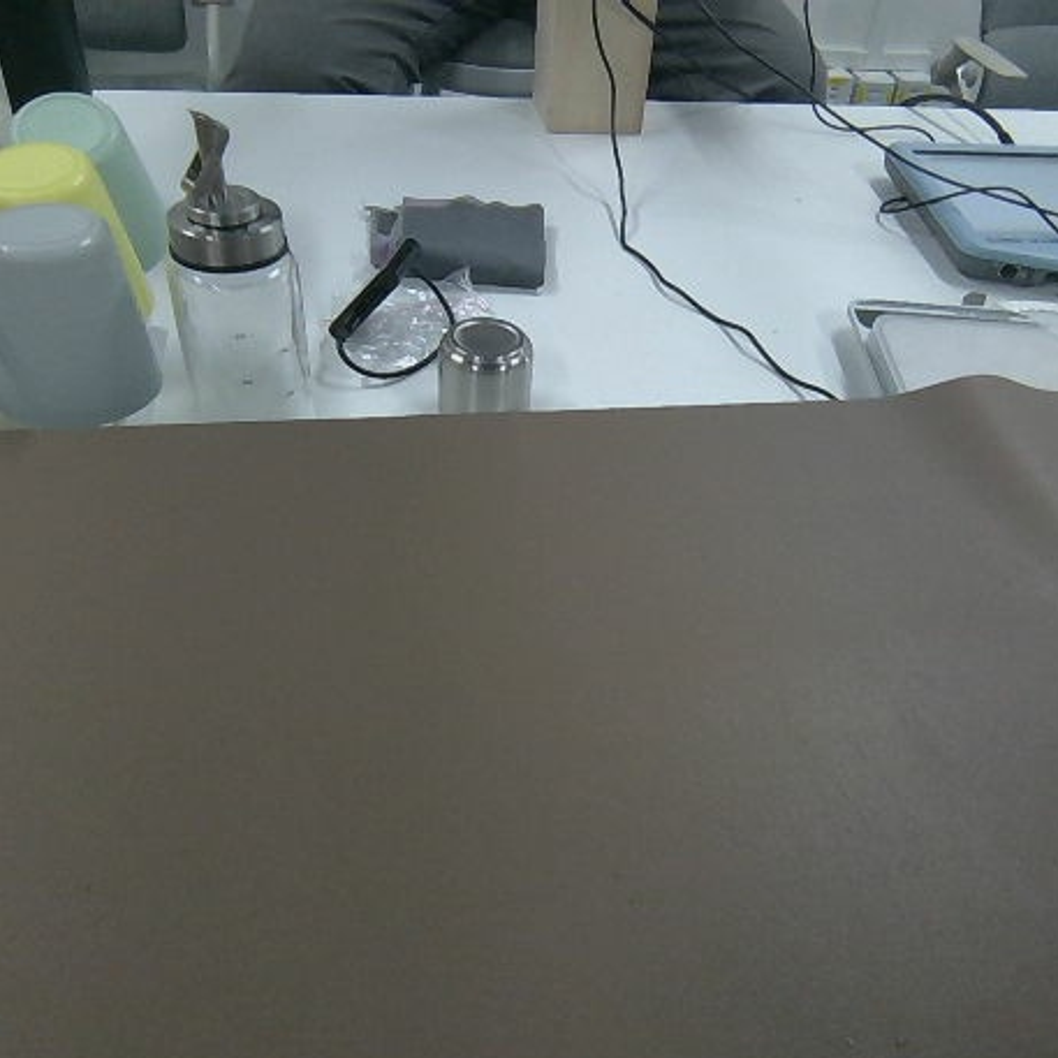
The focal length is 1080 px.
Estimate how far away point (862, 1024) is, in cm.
30.2
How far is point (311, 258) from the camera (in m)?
0.79
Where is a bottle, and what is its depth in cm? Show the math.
Location: (232, 267)
Edge pixels: (171, 271), (293, 261)
Apparent span = √((293 − 171)² + (271 − 261)²) = 122 px
Real span ≈ 5.3 cm
Depth = focal length × real span ÷ apparent span = 1080 × 5.3 ÷ 122 = 46.9 cm
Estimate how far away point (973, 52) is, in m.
1.75
